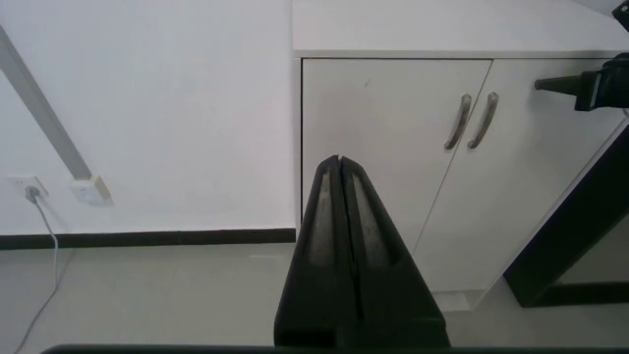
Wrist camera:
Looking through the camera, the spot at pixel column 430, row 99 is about 0.41 m away.
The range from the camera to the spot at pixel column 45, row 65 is 0.61 m.
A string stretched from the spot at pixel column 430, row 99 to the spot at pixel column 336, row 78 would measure 0.13 m.
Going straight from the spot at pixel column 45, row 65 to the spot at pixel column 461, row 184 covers 0.79 m.
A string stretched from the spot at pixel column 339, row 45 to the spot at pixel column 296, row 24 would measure 0.07 m.
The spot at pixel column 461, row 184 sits 0.52 m from the camera.
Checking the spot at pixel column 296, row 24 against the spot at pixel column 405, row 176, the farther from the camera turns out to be the spot at pixel column 405, row 176.
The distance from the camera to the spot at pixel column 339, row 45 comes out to 0.35 m.
